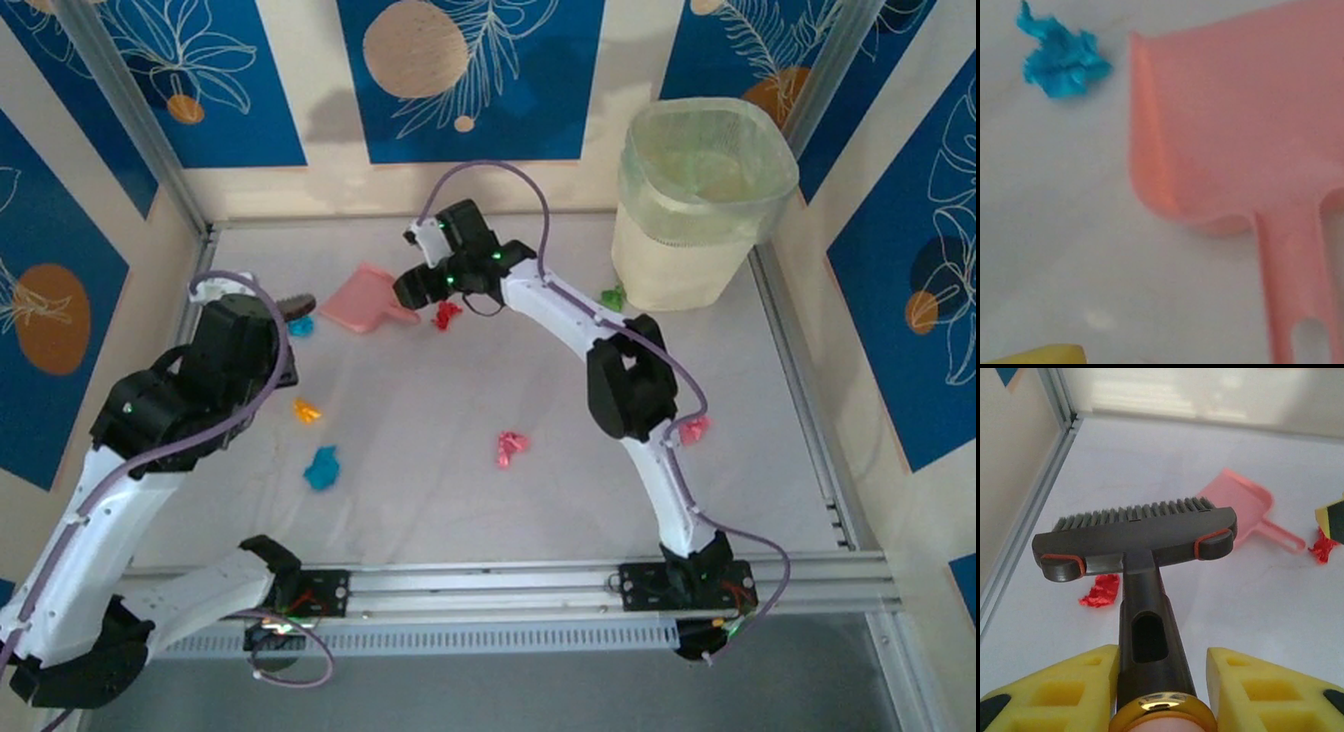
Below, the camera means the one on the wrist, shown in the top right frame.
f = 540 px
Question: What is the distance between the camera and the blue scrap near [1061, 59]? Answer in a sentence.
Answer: The blue scrap near [1061, 59] is at a depth of 30.7 cm.

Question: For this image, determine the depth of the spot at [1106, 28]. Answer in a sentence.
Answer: In camera coordinates, the spot at [1106, 28] has a depth of 32.7 cm.

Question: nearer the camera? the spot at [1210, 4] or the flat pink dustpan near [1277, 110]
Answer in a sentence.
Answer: Comparing how far the spot at [1210, 4] and the flat pink dustpan near [1277, 110] are from the camera, the nearer is the flat pink dustpan near [1277, 110].

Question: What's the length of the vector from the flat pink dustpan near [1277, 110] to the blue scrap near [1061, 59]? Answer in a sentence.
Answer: The Euclidean distance from the flat pink dustpan near [1277, 110] to the blue scrap near [1061, 59] measures 12.4 cm.

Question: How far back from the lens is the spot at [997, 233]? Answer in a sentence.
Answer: The z-distance from the camera to the spot at [997, 233] is 30.5 cm.

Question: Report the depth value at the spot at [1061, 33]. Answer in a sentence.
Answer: The spot at [1061, 33] has a depth from the camera of 31.2 cm.

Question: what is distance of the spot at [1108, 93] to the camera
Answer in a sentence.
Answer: Relative to the camera, the spot at [1108, 93] sits at a depth of 30.8 cm.

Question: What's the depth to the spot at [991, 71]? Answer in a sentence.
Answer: The z-distance from the camera to the spot at [991, 71] is 35.4 cm.

